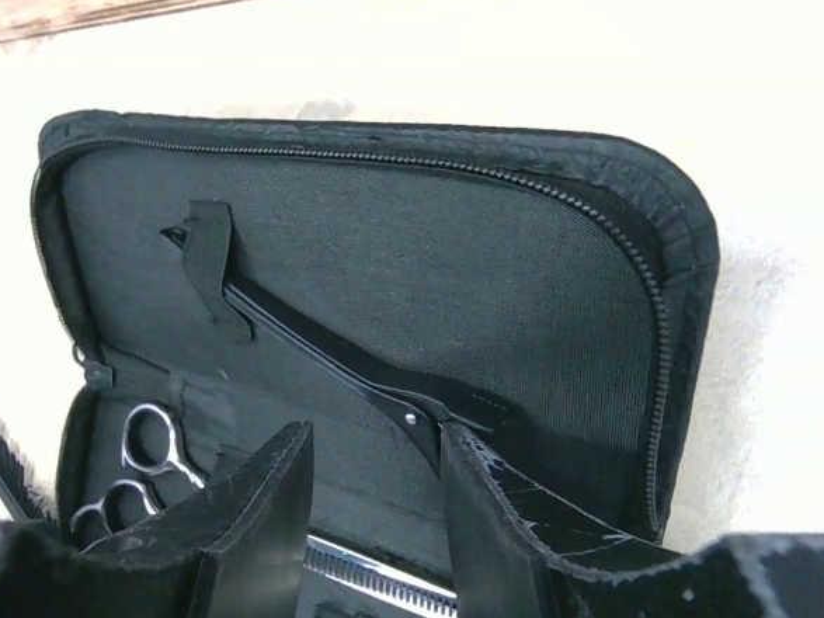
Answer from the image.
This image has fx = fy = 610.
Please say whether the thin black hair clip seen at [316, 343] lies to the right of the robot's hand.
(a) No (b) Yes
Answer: a
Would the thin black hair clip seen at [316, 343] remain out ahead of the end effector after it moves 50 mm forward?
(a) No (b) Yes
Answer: a
